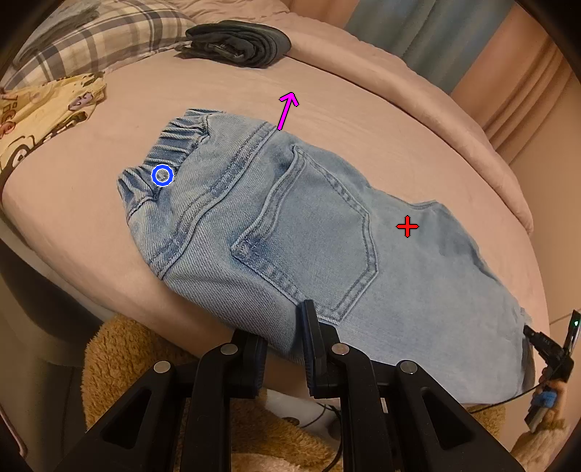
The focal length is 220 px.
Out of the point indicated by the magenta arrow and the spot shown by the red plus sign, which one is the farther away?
point indicated by the magenta arrow
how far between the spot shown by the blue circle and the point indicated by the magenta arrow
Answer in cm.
29.3
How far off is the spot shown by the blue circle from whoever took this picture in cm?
11.5
